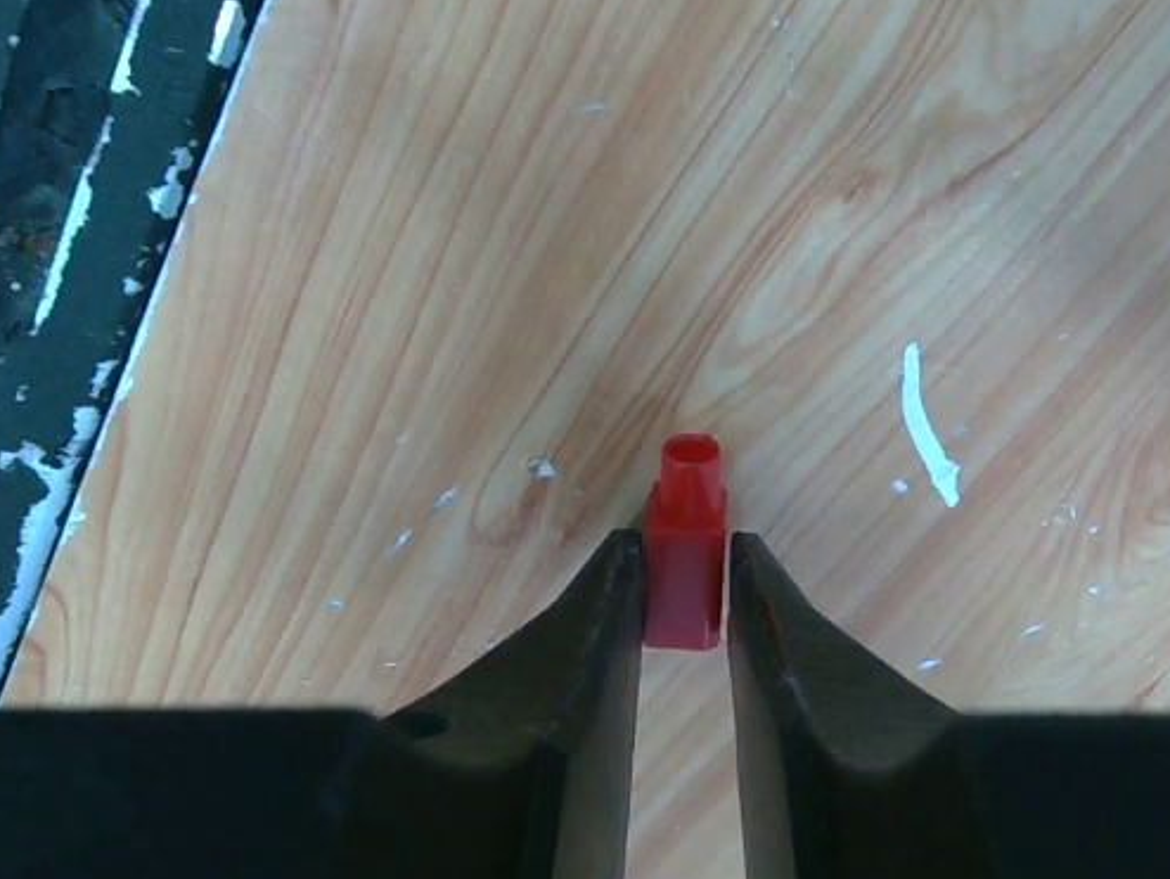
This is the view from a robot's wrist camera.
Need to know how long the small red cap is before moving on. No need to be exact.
roughly 3 cm
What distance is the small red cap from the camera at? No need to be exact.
roughly 14 cm
